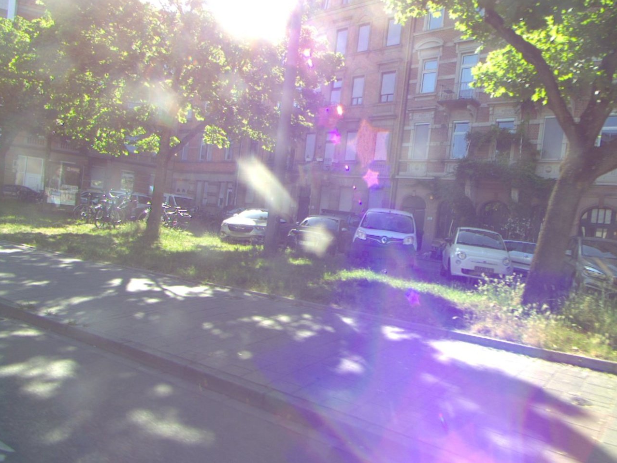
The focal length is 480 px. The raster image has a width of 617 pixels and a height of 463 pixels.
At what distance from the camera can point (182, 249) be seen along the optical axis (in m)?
13.3

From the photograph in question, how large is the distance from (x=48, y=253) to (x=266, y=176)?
87.8 feet

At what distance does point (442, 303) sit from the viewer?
774 cm

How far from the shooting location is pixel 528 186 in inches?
872

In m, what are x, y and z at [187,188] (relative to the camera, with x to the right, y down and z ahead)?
(-11.05, -3.82, 46.35)

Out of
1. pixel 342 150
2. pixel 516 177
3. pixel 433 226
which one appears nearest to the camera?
pixel 516 177

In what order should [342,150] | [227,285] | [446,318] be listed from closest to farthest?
[446,318] → [227,285] → [342,150]

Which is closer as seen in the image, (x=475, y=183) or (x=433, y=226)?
(x=475, y=183)

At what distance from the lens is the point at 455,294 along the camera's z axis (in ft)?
27.7

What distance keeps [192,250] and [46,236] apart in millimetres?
4636

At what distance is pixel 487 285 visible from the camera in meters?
9.83

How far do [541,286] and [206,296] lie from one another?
17.4 feet

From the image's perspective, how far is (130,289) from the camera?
26.5 feet

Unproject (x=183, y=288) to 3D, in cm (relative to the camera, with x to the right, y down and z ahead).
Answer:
(-210, 94, 850)

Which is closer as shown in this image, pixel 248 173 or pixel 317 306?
pixel 317 306

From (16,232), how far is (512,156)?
20846 mm

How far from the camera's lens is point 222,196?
41989 mm

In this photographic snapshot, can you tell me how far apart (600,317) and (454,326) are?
82.1 inches

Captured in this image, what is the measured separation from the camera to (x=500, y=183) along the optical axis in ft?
72.5

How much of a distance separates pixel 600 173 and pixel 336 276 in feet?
17.7

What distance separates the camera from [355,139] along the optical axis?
31.4 metres

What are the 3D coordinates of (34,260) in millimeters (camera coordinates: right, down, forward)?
(-5284, 562, 10085)
